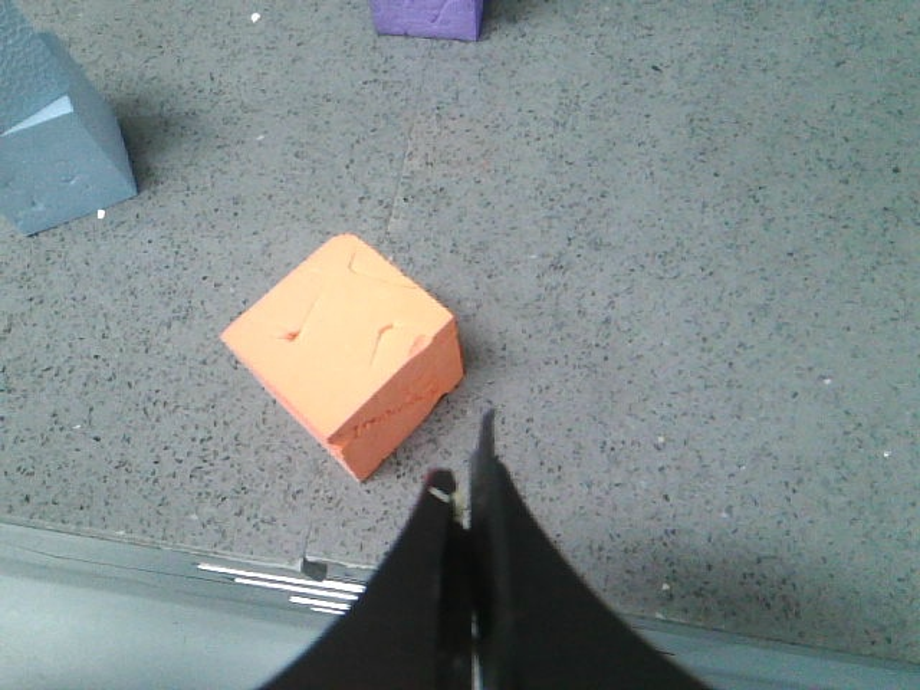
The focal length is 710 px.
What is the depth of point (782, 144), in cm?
35.2
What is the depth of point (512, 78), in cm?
38.4
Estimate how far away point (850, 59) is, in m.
0.373
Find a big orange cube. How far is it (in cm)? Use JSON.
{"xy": [347, 341], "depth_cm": 25.2}
